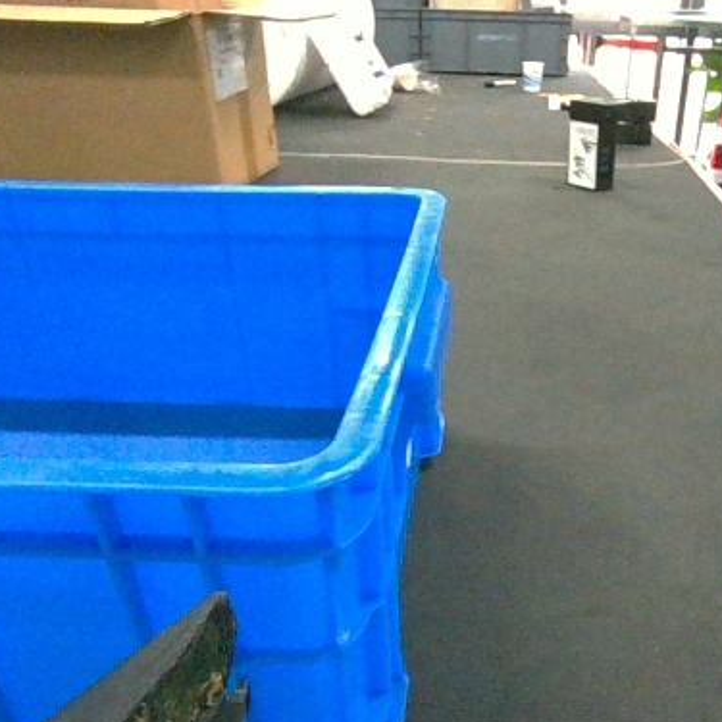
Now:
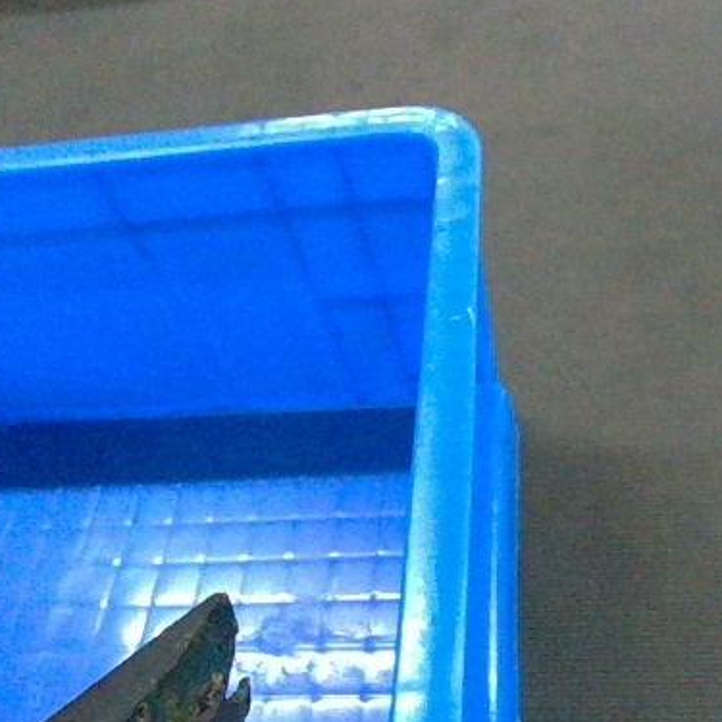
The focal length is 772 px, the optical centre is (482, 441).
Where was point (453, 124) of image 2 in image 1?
[432, 195]
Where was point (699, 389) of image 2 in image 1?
[574, 423]
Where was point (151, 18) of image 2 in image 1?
hidden
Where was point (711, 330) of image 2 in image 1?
[585, 398]
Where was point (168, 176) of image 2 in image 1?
[260, 202]
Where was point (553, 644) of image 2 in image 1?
[458, 527]
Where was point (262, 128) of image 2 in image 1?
[321, 183]
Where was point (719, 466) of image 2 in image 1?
[582, 457]
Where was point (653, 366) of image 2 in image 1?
[544, 411]
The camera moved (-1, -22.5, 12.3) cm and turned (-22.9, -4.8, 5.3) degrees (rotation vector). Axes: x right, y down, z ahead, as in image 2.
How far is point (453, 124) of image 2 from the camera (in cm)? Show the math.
In image 1: (432, 195)
Lens distortion: small
With the camera's turn undone = (432, 195) rotated by (22.9, 4.8, -5.3) degrees = (448, -213)
Disparity in y = -213 - 124 = -337 px
Pixels from centre = -213 - 441 = -654 px
Depth = (focal length * move down - pixels from centre * move ahead) / disparity = (772 * (-22.5) - (-654) * 12.3) / (-337) = (-17370 - (-8044.2)) / (-337) = -9325.8 / (-337) = 27.7 cm
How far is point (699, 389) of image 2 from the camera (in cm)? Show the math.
In image 1: (574, 423)
Lens distortion: small
With the camera's turn undone = (574, 423) rotated by (22.9, 4.8, -5.3) degrees = (636, 78)
Disparity in y = 78 - 389 = -311 px
Pixels from centre = 78 - 441 = -363 px
Depth = (focal length * move down - pixels from centre * move ahead) / disparity = (772 * (-22.5) - (-363) * 12.3) / (-311) = (-17370 - (-4464.9)) / (-311) = -12905.1 / (-311) = 41.5 cm
